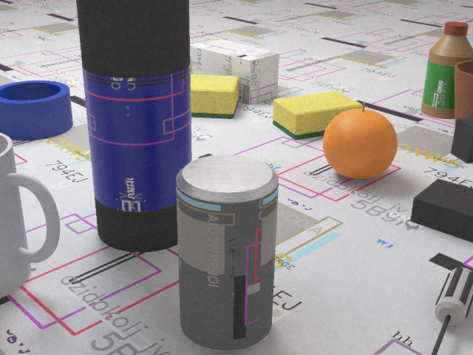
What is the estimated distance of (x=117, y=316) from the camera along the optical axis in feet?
1.50

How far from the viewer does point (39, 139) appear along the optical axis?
76.8cm

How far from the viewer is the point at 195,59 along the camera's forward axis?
948 mm

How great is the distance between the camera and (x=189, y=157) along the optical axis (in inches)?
21.06

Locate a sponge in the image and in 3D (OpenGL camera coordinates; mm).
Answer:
[310, 113], at (91, 79, -770)

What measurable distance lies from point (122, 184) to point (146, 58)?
0.11 m

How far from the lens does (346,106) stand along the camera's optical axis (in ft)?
2.60

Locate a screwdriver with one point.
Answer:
(454, 301)

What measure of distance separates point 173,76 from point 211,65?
45.3 centimetres

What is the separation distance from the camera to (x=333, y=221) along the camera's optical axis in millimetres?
591

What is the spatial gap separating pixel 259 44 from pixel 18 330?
2.977ft

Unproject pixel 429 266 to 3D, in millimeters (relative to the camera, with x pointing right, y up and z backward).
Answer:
(163, -75, -523)

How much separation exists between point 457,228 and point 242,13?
1094 mm

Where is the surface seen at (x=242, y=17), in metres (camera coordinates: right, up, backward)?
(0.013, 0.387, -1.498)

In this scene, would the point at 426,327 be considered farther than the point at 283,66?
No

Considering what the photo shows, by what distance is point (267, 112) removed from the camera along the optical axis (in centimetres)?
87.4

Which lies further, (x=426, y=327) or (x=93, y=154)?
(x=93, y=154)

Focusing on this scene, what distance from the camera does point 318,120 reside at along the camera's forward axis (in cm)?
78.0

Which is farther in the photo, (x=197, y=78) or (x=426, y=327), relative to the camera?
(x=197, y=78)
